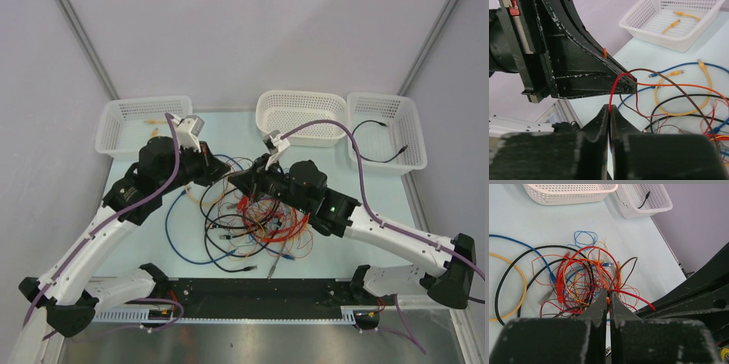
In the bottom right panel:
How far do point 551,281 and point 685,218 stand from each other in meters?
0.668

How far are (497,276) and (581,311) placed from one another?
240mm

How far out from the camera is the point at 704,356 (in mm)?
29

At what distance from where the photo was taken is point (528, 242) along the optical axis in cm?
43.8

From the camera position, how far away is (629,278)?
57.4cm

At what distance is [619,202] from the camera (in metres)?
0.630

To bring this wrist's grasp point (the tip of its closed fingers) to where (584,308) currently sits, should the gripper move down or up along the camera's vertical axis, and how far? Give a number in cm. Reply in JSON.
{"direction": "down", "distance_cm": 8.3}

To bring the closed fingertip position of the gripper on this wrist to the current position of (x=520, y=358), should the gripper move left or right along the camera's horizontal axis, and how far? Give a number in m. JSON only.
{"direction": "left", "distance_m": 0.016}

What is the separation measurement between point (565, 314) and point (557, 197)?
364mm

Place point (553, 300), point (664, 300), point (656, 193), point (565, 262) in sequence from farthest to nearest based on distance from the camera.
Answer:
point (656, 193) → point (565, 262) → point (553, 300) → point (664, 300)

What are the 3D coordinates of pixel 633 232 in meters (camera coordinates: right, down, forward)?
(0.103, -0.189, 0.657)

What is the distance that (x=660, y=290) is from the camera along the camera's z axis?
0.639 m

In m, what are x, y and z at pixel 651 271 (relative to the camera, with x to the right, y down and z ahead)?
(0.179, -0.016, 0.643)

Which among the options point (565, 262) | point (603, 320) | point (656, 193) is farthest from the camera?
point (656, 193)

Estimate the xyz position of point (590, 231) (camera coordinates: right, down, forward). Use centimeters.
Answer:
(-7.5, -16.6, 55.3)

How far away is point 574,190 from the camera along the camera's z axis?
0.568 meters

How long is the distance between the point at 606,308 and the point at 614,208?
63.3 cm

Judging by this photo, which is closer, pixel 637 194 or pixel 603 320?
pixel 603 320

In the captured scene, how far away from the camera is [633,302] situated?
21.82 inches

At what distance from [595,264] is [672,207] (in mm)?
469

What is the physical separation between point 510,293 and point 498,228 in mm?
192

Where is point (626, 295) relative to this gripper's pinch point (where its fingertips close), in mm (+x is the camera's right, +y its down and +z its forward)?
(62, 59, 399)

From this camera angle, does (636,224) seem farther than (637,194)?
No

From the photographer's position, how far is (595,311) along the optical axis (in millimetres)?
90

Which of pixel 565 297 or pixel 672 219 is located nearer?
pixel 565 297

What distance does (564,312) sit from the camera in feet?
1.375

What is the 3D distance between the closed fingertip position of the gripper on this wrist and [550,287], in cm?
33.3
